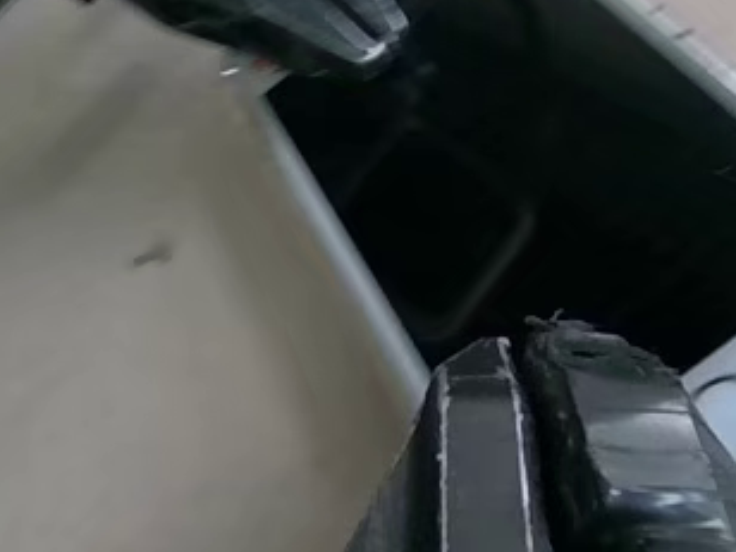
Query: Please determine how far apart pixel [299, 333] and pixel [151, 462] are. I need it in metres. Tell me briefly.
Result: The distance separating pixel [299, 333] and pixel [151, 462] is roughly 0.029 m.
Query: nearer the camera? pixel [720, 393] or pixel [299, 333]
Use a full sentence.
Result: Pixel [720, 393] and pixel [299, 333] differ in depth, and the closer of them is pixel [720, 393].
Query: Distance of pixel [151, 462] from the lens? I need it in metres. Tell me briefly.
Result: The depth of pixel [151, 462] is 0.141 m.
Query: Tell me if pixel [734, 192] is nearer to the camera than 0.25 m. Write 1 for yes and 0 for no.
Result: 1
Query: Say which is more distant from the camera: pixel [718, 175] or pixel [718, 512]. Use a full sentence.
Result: Ranking pixel [718, 175] and pixel [718, 512] by depth, the farther comes out as pixel [718, 175].
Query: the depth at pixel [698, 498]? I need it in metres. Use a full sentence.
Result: Seen from the camera, pixel [698, 498] lies at a depth of 0.064 m.
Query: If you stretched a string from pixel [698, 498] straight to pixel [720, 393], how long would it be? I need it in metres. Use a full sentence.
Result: The segment joining pixel [698, 498] and pixel [720, 393] has a length of 0.041 m.
